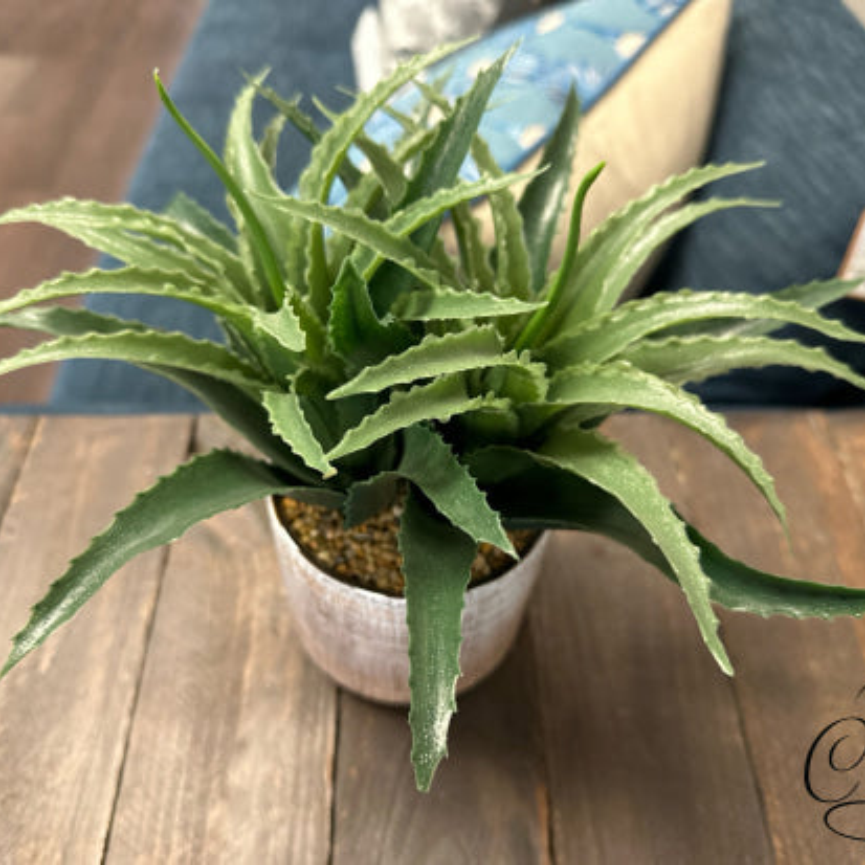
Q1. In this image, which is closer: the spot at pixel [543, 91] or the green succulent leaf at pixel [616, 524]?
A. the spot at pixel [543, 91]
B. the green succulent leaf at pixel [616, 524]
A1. B

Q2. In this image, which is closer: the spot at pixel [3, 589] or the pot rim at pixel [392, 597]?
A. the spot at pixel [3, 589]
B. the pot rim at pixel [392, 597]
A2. B

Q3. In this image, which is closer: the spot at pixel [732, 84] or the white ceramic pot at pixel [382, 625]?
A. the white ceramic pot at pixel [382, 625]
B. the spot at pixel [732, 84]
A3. A

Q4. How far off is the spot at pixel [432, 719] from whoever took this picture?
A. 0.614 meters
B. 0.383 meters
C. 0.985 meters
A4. A

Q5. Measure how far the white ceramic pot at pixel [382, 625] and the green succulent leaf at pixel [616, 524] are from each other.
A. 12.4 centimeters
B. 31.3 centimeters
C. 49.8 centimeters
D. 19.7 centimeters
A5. A

